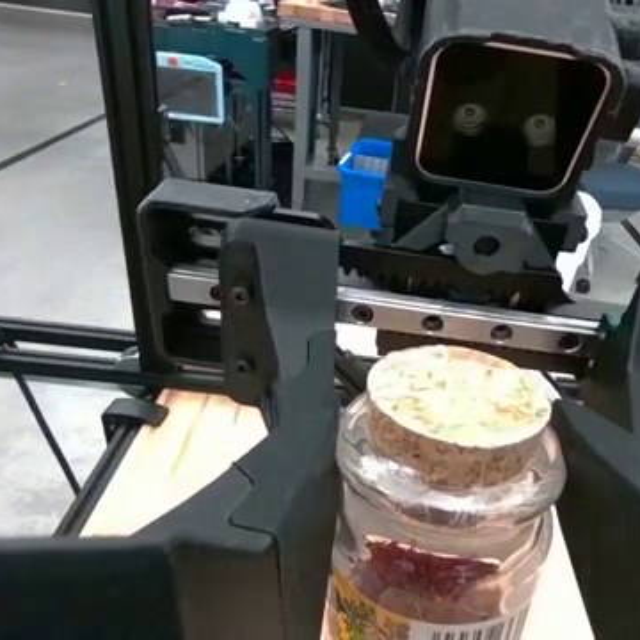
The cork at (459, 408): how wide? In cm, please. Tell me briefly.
2.7 centimetres, roughly.
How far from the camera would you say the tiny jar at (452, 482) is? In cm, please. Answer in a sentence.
Its depth is about 8.3 centimetres.
